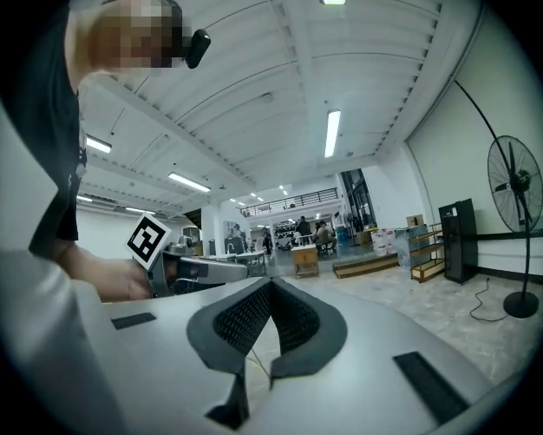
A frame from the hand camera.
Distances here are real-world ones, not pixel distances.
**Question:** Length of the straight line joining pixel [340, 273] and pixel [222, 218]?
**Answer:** 4.16m

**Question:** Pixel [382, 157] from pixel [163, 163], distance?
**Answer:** 5.51m

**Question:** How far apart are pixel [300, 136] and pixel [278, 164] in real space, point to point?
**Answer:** 1.07m

